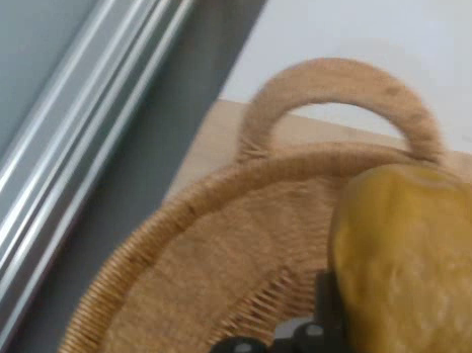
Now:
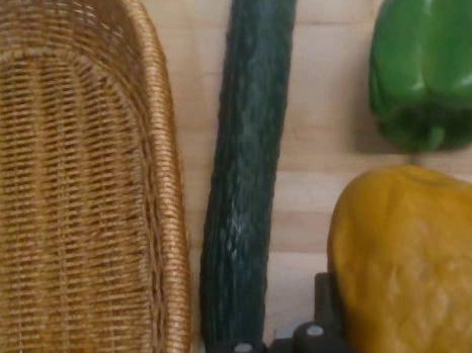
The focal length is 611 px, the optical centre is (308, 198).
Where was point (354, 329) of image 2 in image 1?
moved
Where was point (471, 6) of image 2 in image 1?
out of view
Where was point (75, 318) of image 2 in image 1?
out of view
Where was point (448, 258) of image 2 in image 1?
moved
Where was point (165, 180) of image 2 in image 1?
out of view
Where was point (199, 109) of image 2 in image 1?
out of view
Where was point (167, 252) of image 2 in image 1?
out of view
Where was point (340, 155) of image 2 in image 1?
out of view
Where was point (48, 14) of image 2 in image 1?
hidden
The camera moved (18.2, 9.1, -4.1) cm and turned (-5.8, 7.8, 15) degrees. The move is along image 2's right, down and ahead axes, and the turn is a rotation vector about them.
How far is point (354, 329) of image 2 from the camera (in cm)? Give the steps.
In image 1: it moved, so can't triangulate
Depth by eye ≈ 15.5 cm
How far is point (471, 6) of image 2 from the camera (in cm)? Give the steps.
In image 1: out of view, so can't triangulate
Depth by eye ≈ 29.9 cm
